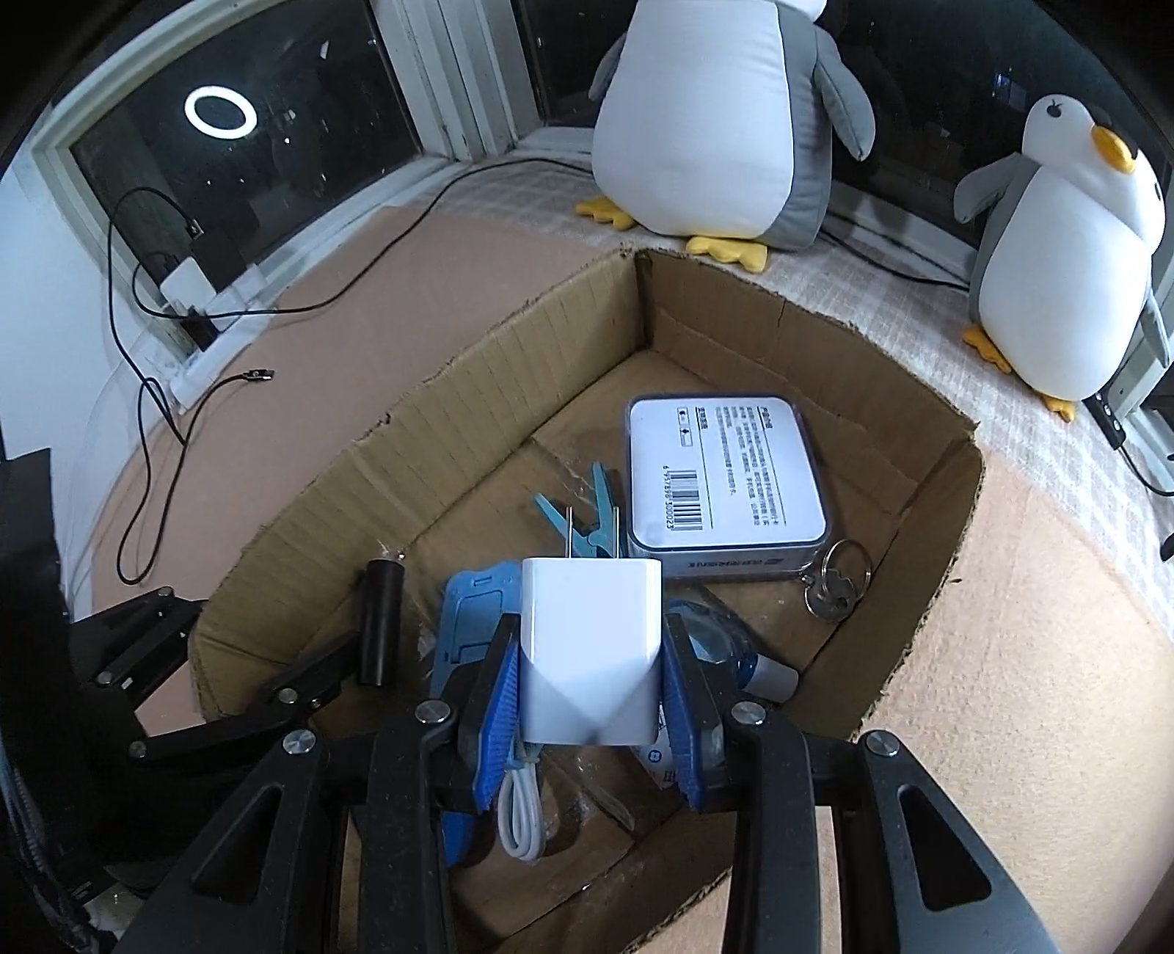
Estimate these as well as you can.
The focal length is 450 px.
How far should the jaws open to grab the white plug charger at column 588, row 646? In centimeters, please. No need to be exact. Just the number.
3
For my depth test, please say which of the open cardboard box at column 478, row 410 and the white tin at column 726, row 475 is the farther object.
open cardboard box
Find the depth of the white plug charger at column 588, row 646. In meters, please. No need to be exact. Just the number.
0.10
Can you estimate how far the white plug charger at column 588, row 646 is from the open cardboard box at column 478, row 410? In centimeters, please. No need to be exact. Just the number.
11
